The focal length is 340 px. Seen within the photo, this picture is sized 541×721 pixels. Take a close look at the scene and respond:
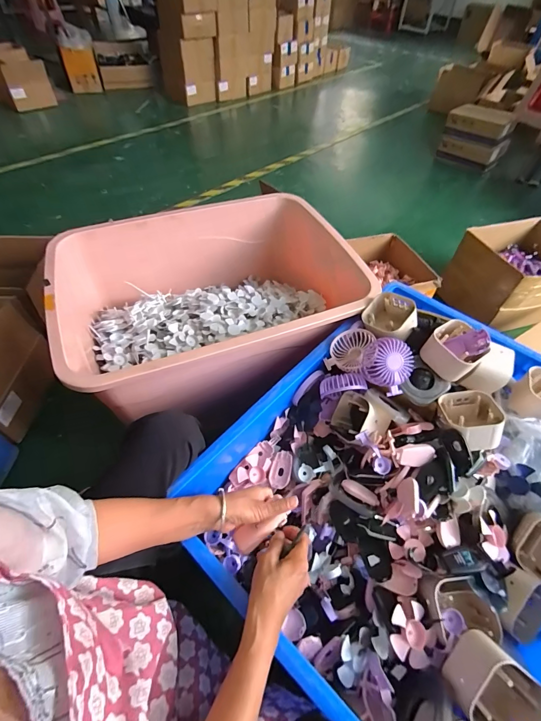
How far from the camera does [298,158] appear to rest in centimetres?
209.6

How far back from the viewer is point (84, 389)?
56.2 cm

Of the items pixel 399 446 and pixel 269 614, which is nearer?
pixel 269 614

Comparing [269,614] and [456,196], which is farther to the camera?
[456,196]

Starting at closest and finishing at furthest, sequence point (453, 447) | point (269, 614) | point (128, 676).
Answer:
point (128, 676) < point (269, 614) < point (453, 447)

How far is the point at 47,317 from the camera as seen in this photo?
64.6 centimetres

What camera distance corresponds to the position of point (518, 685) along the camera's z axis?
0.414 meters

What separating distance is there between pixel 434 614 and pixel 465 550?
0.099 m

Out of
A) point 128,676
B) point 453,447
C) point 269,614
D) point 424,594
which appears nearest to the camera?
point 128,676

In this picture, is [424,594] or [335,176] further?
[335,176]

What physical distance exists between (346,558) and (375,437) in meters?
0.212

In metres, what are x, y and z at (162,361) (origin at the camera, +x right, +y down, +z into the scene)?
(-0.190, 0.001, 0.590)

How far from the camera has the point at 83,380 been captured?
56.5 centimetres

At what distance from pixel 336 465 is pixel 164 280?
74.7 centimetres

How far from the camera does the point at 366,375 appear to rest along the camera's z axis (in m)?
0.619

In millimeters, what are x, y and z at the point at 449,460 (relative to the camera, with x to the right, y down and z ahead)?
(294, 164, 551)

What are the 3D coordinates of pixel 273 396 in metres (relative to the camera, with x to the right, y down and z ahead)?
(0.006, 0.064, 0.600)

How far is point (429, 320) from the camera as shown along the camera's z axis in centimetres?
71.7

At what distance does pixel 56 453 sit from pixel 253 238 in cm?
81.9

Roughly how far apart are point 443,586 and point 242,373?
1.673 ft

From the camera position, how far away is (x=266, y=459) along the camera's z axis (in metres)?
0.646

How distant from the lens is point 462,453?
0.553 m

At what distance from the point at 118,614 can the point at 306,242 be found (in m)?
0.845
